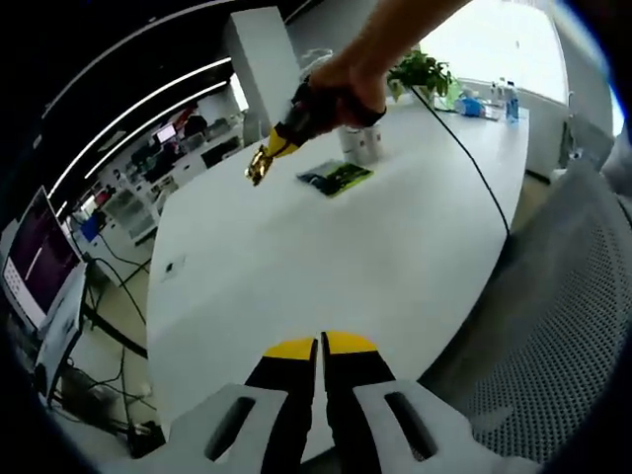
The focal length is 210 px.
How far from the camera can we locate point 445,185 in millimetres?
318

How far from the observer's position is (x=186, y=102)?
12.369 feet

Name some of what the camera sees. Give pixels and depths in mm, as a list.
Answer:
- gold sachet [259,168]: 310 mm

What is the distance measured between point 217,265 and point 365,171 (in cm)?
33.8

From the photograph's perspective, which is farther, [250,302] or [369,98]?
[250,302]

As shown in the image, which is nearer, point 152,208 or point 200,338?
point 200,338

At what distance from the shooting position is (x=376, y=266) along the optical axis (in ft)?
0.79

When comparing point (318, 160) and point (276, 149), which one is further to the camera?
point (318, 160)

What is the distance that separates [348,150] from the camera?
0.44m

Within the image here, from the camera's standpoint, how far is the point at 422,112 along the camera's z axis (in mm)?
778

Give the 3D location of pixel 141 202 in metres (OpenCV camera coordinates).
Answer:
(-1.484, -0.285, 1.258)

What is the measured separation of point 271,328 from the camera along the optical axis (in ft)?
0.70

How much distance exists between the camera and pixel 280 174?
540 mm

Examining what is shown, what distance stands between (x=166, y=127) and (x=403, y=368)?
5574 mm

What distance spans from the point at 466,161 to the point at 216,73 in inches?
238.46

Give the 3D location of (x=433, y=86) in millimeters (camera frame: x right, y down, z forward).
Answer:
(565, -752, 727)

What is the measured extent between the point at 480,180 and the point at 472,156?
120 mm

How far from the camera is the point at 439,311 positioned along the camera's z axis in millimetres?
173
